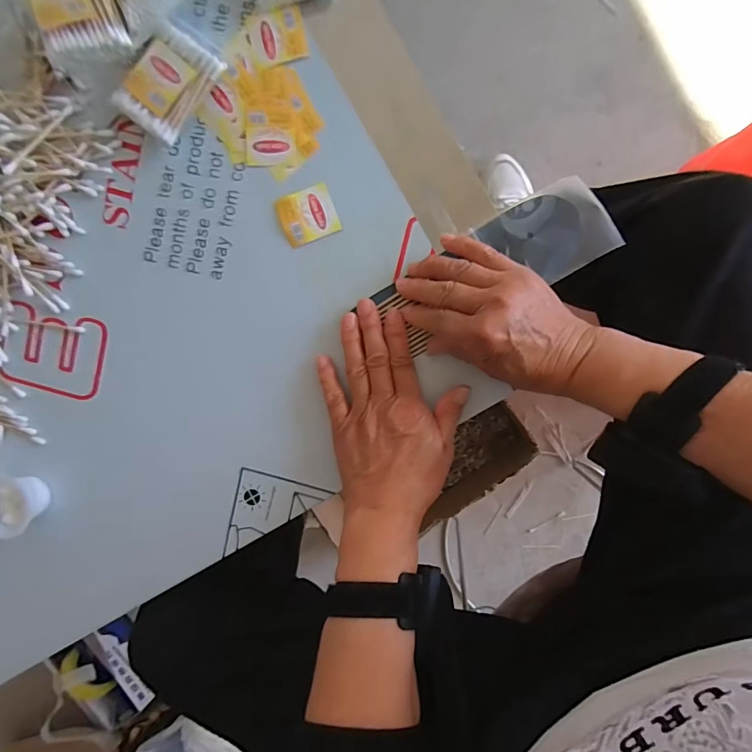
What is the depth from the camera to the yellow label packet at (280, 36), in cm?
34.4
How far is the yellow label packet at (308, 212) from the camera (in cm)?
35.2
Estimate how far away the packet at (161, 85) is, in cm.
34.2
